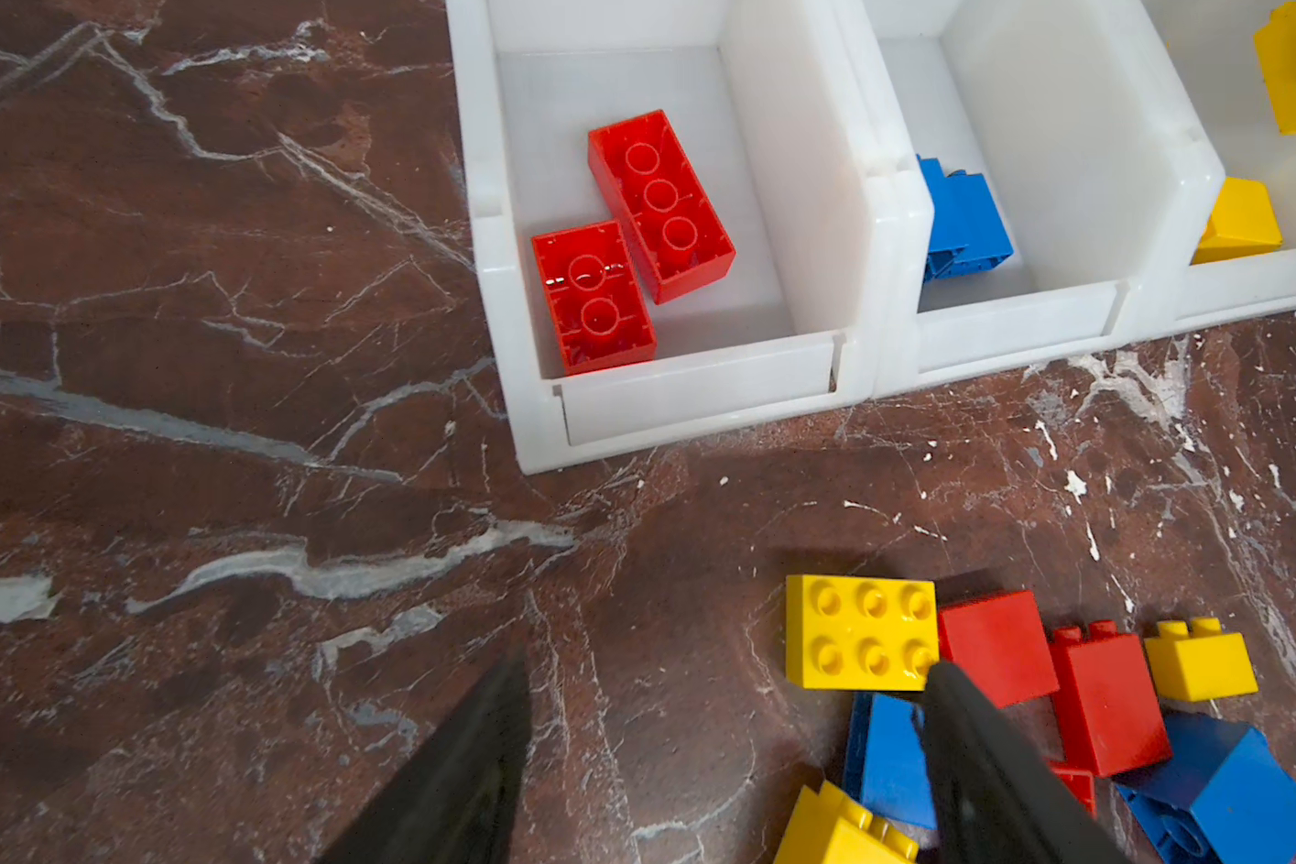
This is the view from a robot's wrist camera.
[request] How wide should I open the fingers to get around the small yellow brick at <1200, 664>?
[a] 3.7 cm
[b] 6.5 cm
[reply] a
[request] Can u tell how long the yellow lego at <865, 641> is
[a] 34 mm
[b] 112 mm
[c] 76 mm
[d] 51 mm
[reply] d
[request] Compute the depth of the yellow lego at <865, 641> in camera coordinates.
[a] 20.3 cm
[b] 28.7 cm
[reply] a
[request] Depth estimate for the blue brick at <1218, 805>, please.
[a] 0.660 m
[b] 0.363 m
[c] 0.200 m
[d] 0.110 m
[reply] c
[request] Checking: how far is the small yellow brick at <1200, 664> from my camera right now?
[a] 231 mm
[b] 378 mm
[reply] a
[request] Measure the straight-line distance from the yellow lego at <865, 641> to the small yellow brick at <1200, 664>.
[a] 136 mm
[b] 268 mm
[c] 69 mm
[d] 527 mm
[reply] a
